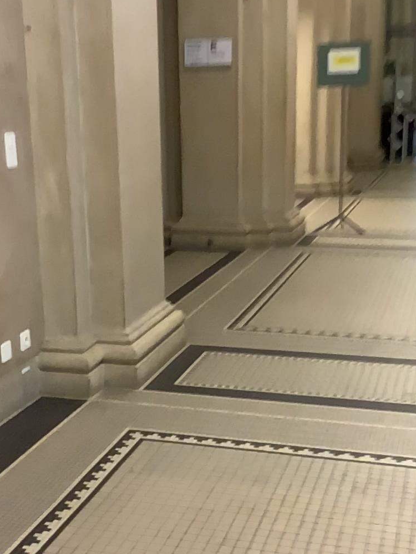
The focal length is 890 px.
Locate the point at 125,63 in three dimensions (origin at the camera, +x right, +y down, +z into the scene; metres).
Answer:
(-0.40, -1.03, 4.35)

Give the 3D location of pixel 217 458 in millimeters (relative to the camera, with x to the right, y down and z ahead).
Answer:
(35, 707, 3430)

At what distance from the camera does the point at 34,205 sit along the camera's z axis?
4.10 metres

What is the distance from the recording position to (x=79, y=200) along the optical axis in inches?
163

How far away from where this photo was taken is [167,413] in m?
3.89

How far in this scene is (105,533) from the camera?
285 cm

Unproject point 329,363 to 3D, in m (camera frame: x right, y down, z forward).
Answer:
(0.62, 0.44, 4.50)

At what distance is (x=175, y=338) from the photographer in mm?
4880

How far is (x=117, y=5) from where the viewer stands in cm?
421

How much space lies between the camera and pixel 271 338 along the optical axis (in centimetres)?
488

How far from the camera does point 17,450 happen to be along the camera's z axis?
3526mm

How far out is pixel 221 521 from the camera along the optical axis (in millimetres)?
2921

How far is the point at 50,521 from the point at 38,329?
1.42 meters
